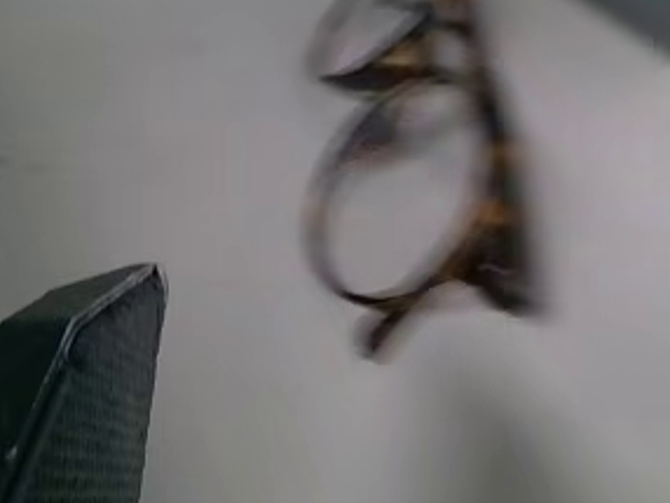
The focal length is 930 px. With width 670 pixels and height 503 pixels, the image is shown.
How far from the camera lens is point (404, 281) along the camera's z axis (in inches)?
7.77

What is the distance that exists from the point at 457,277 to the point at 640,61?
0.08 metres

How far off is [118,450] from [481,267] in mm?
122

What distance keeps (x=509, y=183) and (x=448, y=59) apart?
51mm

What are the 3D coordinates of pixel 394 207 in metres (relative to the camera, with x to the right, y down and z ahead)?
(0.013, -0.010, 0.213)

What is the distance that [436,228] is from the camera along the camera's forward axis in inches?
8.12

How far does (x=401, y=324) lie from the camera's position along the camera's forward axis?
0.624ft

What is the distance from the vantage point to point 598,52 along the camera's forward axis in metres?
0.23

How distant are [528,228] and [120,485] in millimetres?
134

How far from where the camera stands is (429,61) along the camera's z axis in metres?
0.24

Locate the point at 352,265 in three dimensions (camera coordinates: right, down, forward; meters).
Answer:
(0.004, 0.003, 0.204)

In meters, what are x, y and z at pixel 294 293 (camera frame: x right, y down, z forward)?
(-0.009, 0.009, 0.202)

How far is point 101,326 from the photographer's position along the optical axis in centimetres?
8.2

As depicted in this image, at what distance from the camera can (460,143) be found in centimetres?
22.2

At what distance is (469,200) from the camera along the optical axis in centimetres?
21.0

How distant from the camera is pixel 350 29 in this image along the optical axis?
26.2 centimetres

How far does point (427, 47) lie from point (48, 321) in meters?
0.19
